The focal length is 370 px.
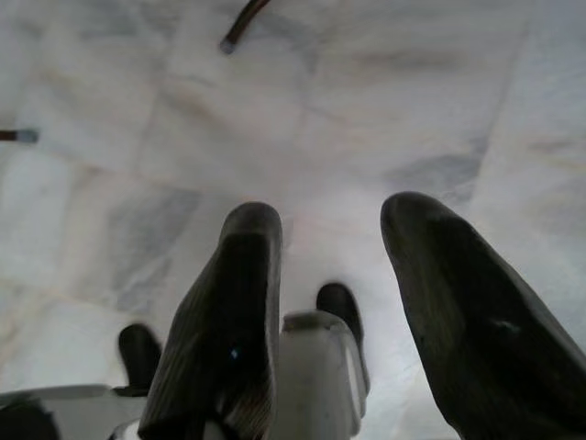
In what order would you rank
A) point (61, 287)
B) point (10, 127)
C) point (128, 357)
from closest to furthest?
1. point (128, 357)
2. point (61, 287)
3. point (10, 127)

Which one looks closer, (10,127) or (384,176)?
(384,176)

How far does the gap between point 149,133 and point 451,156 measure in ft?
1.890

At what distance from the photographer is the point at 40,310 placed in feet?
2.326

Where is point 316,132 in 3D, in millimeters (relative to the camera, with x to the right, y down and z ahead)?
(44, -159, 679)

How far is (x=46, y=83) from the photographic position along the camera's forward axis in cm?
83.6

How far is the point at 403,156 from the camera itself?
0.657 metres

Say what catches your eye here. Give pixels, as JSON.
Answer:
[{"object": "pale marble floor", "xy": [367, 109]}]

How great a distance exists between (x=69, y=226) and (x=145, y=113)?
0.269 meters

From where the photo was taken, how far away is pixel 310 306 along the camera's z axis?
0.655 metres

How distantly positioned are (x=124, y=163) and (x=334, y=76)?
17.37 inches

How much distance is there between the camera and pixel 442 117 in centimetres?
65.4

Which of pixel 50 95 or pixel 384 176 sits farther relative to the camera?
pixel 50 95

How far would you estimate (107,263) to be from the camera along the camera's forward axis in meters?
0.702

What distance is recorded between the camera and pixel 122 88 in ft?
2.586

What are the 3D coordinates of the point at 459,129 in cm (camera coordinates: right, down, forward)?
(29.5, -15.8, 64.9)

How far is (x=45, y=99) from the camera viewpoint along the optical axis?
828 millimetres

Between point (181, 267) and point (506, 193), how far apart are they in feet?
1.943
